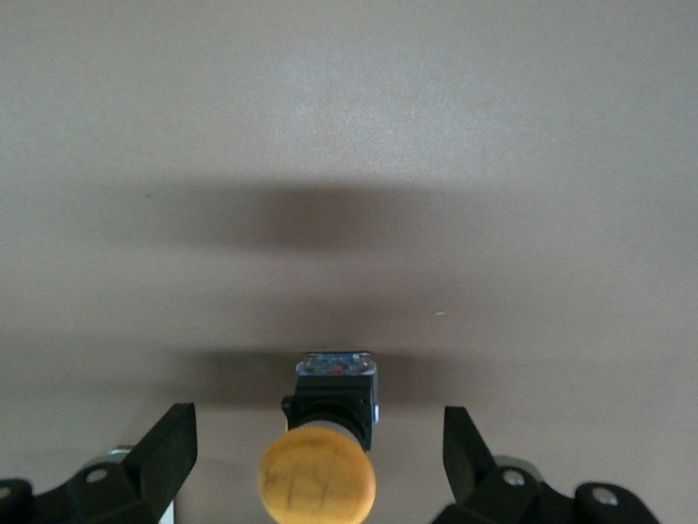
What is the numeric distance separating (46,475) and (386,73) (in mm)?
265

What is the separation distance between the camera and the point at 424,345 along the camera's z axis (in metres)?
0.207

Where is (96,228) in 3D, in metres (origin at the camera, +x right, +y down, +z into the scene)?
(-0.119, -0.016, 0.196)

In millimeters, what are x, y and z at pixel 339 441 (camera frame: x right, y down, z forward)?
(-4, 57, 134)

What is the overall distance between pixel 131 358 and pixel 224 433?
6.0 centimetres

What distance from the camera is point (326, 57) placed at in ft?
0.595

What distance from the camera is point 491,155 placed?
189 mm

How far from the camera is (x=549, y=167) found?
0.190 m

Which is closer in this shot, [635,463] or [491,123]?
[491,123]

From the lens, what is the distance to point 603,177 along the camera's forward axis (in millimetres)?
191

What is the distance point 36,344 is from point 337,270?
0.154m

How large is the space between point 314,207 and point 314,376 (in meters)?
0.075

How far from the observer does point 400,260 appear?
7.83 inches

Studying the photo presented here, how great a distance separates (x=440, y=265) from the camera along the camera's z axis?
199mm

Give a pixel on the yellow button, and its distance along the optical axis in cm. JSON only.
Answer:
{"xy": [317, 478], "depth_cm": 13.1}

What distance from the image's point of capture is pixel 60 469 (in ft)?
0.723

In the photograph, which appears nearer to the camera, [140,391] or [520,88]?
[520,88]
